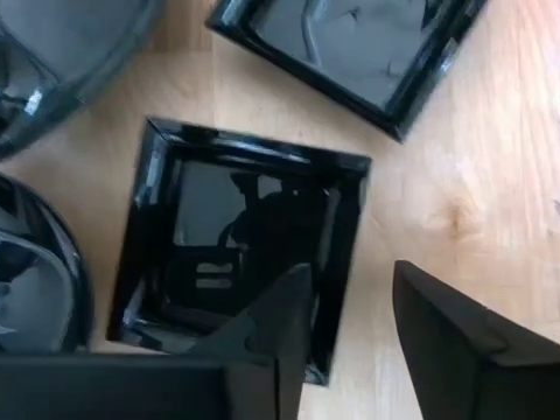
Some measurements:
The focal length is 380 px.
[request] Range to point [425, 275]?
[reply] 8.9 cm
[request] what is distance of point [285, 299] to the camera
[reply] 7.8 cm
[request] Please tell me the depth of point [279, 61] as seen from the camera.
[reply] 11.1 cm
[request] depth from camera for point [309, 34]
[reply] 11.0 cm
